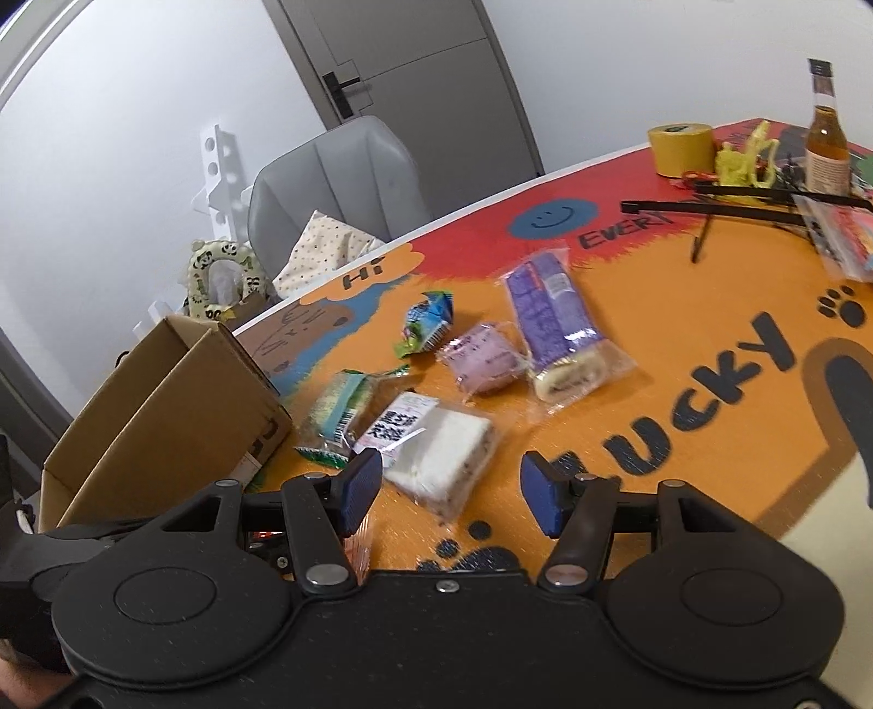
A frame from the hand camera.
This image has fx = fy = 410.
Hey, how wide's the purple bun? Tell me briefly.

Somewhere near 3.9 centimetres.

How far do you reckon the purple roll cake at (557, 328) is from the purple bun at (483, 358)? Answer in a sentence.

I'd say 4.5 centimetres.

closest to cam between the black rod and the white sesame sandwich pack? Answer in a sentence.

That would be the white sesame sandwich pack.

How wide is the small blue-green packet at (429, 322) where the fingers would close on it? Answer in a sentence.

I'd estimate 3.2 centimetres.

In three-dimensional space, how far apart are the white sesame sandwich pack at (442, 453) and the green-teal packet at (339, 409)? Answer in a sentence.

My estimate is 8.8 centimetres.

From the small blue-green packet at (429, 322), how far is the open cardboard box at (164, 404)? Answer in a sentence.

They're about 18.8 centimetres apart.

